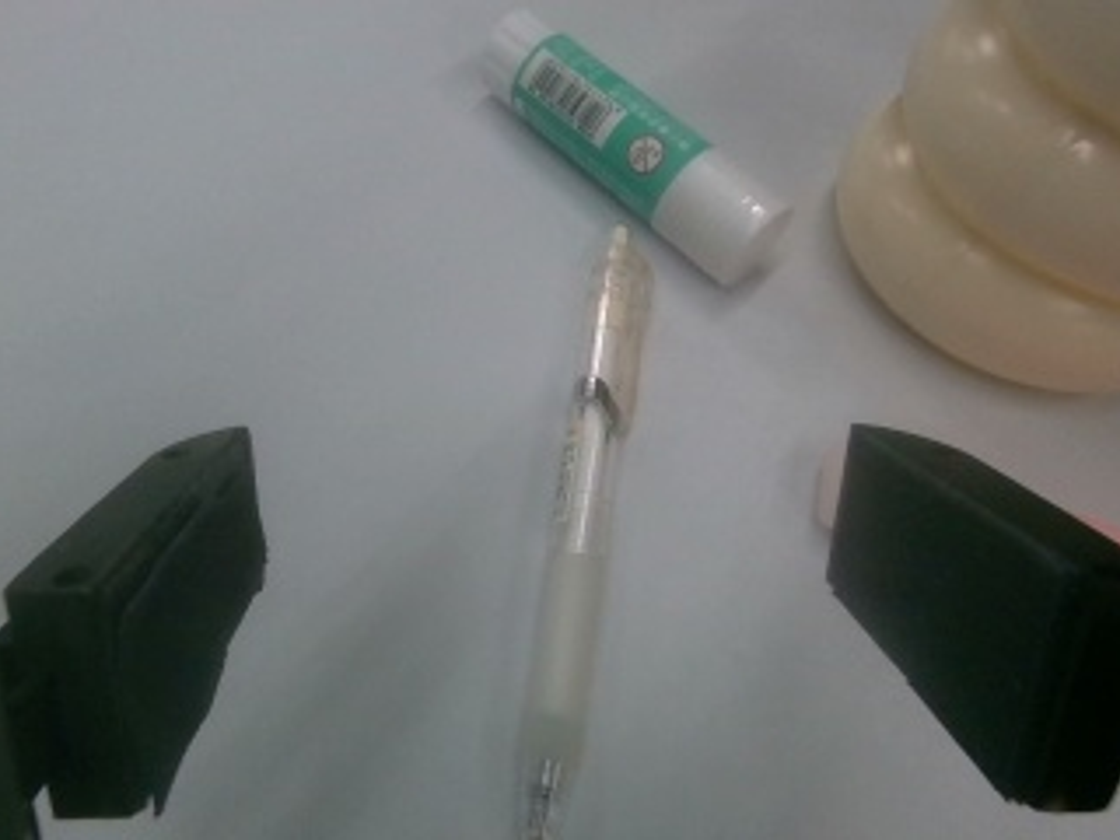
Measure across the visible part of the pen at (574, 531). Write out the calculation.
True size ≈ 1.3 cm
Edges: (550, 528), (608, 537)
Size in pixels = √((608 − 550)² + (537 − 528)²) = 59 px
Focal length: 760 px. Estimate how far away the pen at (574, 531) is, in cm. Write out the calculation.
Distance from the camera = focal length × true size ÷ size in pixels = 760 × 1.3 ÷ 59 = 16.7 cm
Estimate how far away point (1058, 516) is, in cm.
7.4
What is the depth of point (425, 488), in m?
0.165
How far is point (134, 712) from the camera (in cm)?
6.7
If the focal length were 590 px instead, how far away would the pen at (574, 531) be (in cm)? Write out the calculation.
Distance from the camera = focal length × true size ÷ size in pixels = 590 × 1.3 ÷ 59 = 13.0 cm
